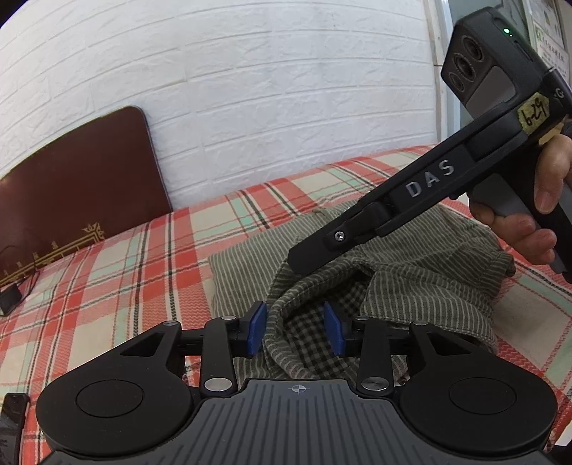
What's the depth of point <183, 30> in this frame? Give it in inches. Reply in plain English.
The depth of point <183, 30> is 14.7 inches.

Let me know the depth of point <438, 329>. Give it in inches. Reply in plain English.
The depth of point <438, 329> is 3.4 inches.

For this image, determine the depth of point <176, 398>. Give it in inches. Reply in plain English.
The estimated depth of point <176, 398> from the camera is 2.0 inches.

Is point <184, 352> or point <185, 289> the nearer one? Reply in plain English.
Checking point <184, 352> against point <185, 289>, the one with less depth is point <184, 352>.

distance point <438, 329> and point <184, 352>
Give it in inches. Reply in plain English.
Measured point to point, point <438, 329> and point <184, 352> are 3.8 inches apart.

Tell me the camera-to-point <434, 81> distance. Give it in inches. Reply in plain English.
Point <434, 81> is at a depth of 25.0 inches.

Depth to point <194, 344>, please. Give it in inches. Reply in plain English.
In this image, the depth of point <194, 344> is roughly 3.6 inches.

